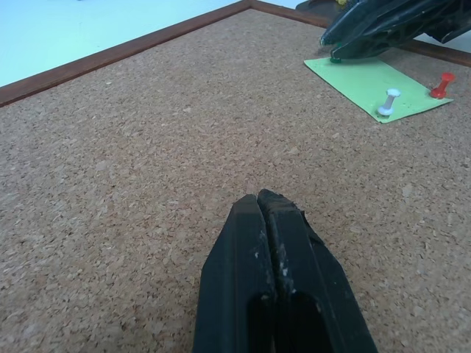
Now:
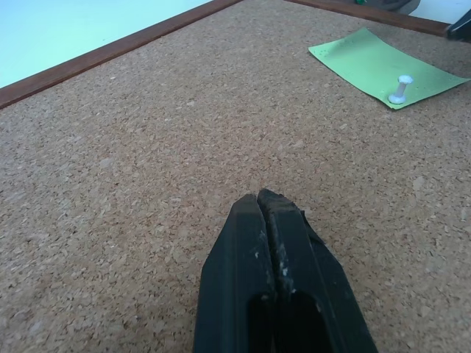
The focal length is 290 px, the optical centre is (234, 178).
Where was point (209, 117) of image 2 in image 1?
[205, 123]
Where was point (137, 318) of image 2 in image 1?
[136, 319]
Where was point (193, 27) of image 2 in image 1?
[188, 37]
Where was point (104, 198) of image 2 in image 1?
[100, 200]
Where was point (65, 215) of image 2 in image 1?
[61, 216]
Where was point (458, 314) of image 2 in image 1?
[447, 313]
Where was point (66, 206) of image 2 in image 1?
[61, 207]
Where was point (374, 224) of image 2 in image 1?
[367, 228]
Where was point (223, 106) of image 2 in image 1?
[219, 113]
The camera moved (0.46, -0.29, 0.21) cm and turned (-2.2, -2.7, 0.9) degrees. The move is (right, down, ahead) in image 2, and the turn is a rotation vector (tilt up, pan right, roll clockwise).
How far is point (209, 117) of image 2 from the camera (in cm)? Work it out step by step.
Match in image 1: (205, 123)
Lens distortion: small
With the camera's turn undone = (205, 123) rotated by (2.2, 2.7, -0.9) degrees = (218, 112)
Disparity in x = 218 − 209 = 9 px, too small to triangulate
Depth by eye ≈ 14.5 cm
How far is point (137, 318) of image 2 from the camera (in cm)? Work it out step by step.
Match in image 1: (136, 319)
Lens distortion: small
With the camera's turn undone = (136, 319) rotated by (2.2, 2.7, -0.9) degrees = (155, 305)
Disparity in x = 155 − 137 = 18 px
Pixels from centre = 155 − 234 = -79 px
Depth = (focal length × move right − pixels from centre × move ahead) / disparity = (290 × 0.46 − (-79) × 0.21) / 18 = (133.4 − (-16.59)) / 18 = 149.99 / 18 = 8.3 cm
